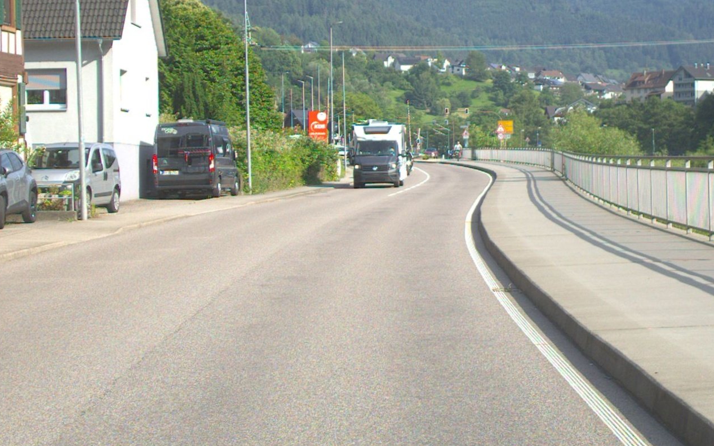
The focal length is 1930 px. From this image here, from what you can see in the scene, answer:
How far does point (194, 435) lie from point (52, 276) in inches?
554

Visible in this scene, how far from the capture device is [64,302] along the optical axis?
20209 mm

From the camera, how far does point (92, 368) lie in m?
14.0

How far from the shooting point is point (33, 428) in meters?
10.9

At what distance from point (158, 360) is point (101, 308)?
4996 millimetres

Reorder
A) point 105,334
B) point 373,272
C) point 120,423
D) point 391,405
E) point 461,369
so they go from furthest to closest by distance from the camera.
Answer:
point 373,272 > point 105,334 > point 461,369 > point 391,405 > point 120,423

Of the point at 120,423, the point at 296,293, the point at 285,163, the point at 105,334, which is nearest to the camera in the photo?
the point at 120,423

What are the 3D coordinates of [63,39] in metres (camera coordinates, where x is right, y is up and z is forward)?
(-8.76, 5.46, 57.64)

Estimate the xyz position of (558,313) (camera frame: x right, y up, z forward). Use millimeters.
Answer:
(1965, -877, 18899)

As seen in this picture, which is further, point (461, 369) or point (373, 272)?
point (373, 272)

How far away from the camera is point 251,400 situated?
12.3m

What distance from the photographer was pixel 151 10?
63.1 metres

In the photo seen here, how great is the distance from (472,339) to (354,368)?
252 centimetres

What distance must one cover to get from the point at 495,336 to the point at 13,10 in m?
30.1

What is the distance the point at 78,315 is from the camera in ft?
61.1

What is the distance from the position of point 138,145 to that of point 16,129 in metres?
16.0

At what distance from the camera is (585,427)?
11040mm

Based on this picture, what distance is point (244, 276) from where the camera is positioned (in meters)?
24.6

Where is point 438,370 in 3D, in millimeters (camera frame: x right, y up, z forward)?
(588, -1062, 13958)

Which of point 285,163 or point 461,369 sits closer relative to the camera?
point 461,369

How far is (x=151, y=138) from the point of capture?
61.7 meters

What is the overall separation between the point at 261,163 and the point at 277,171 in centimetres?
355

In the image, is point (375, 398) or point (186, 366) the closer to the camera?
point (375, 398)
